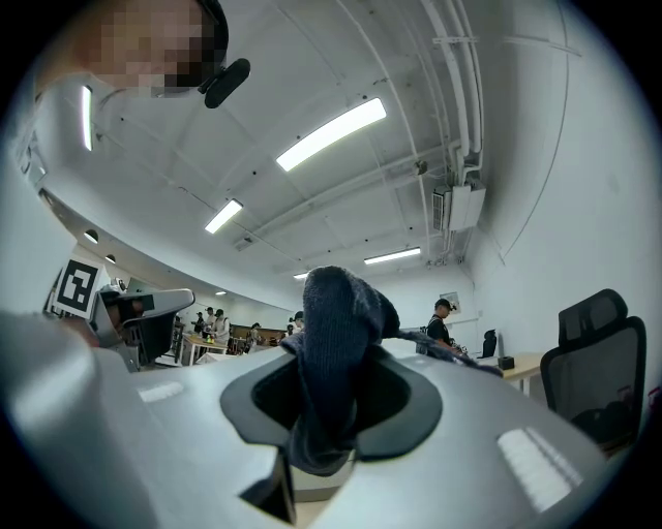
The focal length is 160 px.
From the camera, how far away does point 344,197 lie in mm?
2588

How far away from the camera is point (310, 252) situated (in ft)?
14.165

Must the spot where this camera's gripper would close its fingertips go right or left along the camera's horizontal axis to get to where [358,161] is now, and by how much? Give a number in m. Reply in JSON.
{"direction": "right", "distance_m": 0.425}

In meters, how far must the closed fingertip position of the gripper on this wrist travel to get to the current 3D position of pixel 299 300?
6.269

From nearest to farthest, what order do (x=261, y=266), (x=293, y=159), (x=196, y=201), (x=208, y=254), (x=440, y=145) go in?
1. (x=293, y=159)
2. (x=440, y=145)
3. (x=196, y=201)
4. (x=208, y=254)
5. (x=261, y=266)

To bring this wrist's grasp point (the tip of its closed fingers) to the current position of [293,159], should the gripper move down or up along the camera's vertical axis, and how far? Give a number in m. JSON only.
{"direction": "up", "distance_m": 1.177}

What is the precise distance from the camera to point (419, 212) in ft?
9.170

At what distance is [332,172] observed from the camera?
92.92 inches

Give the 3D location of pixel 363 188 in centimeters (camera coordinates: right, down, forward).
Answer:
(54.0, -127.6, 245.1)

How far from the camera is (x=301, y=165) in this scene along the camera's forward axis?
2.283 metres

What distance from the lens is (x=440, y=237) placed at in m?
3.148

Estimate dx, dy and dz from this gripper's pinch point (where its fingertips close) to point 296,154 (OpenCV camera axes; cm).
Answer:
(-36.0, -120.1, 130.8)

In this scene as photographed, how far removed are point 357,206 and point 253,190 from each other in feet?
6.672

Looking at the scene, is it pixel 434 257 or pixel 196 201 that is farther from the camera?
pixel 434 257

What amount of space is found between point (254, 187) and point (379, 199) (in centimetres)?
235.5

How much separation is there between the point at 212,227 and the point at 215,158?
124.9 cm

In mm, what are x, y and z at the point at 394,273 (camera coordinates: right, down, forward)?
(1875, 274, 4445)

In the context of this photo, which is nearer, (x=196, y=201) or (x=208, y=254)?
(x=196, y=201)

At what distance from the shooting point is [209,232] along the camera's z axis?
11.390 feet

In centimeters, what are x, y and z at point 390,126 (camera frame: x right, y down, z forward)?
(80.2, -187.7, 164.0)

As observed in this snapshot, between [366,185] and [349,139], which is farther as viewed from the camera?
[366,185]

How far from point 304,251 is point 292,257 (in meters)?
0.502

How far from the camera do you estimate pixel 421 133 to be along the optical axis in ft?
5.329

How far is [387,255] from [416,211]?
3.540 ft

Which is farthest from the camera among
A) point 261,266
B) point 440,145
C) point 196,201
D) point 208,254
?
point 261,266

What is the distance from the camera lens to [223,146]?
1.868 m

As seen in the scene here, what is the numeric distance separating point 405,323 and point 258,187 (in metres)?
4.691
